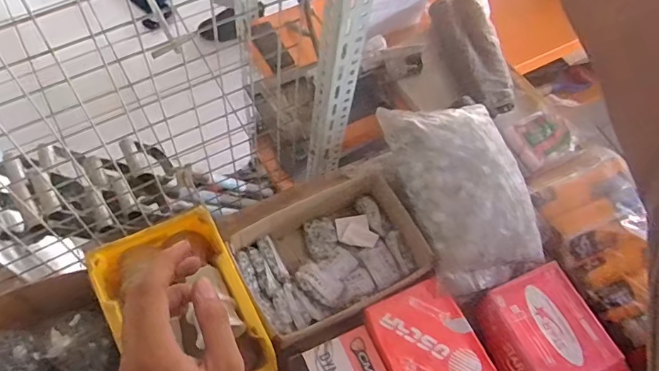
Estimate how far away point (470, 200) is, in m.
0.82
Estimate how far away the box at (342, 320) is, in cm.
85.3
